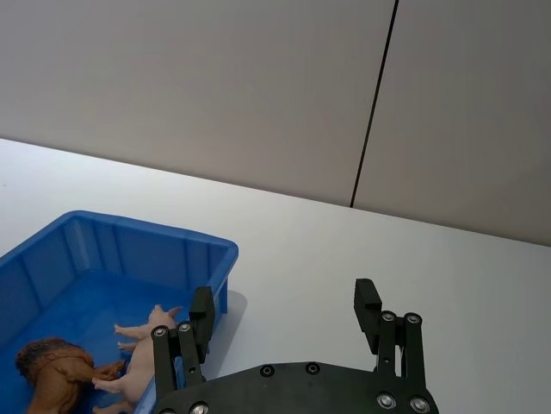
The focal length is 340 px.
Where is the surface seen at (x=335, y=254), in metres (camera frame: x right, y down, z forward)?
(0.076, 0.059, 0.424)

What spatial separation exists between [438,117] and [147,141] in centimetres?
45.0

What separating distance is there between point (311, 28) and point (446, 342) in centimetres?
39.1

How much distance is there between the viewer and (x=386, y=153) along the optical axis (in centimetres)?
47.8

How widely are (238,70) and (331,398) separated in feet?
1.499

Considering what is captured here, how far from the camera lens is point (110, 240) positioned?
336mm

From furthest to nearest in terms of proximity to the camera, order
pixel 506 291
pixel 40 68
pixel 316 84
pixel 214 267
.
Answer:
pixel 40 68
pixel 316 84
pixel 506 291
pixel 214 267

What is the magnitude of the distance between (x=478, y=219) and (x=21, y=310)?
0.552 metres

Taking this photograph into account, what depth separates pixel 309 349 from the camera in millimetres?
303

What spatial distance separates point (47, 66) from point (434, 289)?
666 millimetres

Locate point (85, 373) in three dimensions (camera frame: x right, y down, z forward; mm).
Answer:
(-130, 115, 232)

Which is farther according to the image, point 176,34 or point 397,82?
point 176,34

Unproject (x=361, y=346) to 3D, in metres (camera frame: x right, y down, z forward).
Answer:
(0.080, 0.128, 0.311)

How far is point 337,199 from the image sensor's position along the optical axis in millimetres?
531

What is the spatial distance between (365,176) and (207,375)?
1.139 ft

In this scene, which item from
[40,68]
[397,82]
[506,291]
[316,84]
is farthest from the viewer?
[40,68]

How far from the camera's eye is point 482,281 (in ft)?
1.305

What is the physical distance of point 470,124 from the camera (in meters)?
0.431

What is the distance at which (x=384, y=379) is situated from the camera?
0.112 meters

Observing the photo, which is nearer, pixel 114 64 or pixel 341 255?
pixel 341 255

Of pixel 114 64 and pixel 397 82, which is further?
pixel 114 64

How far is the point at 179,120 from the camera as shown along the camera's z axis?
0.541 metres

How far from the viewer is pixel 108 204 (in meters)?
0.482
